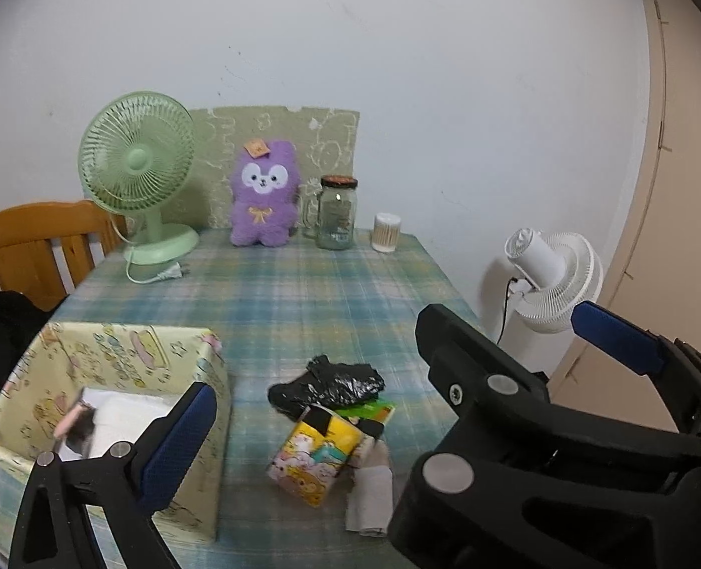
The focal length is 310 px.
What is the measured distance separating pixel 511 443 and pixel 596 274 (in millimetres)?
761

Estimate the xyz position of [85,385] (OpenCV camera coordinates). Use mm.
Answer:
(-289, 107, 228)

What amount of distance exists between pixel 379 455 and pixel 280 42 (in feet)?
2.32

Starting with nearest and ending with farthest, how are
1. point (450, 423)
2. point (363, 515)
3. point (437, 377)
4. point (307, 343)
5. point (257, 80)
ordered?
point (437, 377)
point (363, 515)
point (450, 423)
point (307, 343)
point (257, 80)

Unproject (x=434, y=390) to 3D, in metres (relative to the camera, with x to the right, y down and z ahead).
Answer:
(0.096, 0.119, 0.324)

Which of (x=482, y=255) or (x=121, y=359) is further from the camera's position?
(x=482, y=255)

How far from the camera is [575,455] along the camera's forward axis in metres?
0.04

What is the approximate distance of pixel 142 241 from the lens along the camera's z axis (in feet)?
1.73

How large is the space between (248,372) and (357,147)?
1.708ft

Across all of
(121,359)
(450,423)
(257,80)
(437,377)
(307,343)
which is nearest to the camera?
(437,377)

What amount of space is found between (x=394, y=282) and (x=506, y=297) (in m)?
0.38

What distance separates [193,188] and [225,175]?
0.08m

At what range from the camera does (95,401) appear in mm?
224

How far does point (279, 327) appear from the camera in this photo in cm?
39.3

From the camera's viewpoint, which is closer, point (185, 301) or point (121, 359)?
point (121, 359)

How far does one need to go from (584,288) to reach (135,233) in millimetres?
1071

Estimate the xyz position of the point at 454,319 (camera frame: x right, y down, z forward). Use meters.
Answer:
(0.030, 0.010, 0.086)

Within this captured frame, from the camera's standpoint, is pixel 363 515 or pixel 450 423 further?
pixel 450 423

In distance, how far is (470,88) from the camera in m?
0.58

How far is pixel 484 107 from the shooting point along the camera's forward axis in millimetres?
606

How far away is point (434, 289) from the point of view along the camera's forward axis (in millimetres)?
522

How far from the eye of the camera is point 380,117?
599 millimetres

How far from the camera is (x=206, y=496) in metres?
0.15
